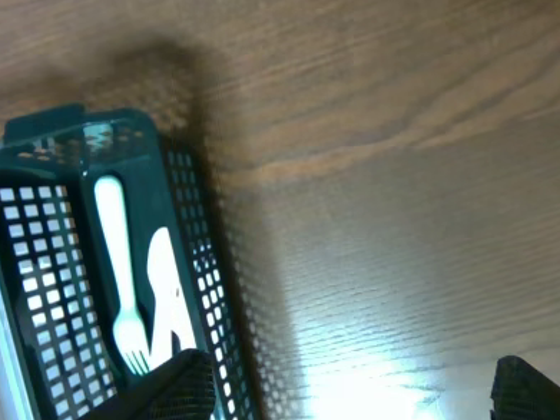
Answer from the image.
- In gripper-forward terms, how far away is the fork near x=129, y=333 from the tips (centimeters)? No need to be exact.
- 22 centimeters
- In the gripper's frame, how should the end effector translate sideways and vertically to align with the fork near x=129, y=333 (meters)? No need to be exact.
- left: 0.17 meters and down: 0.16 meters
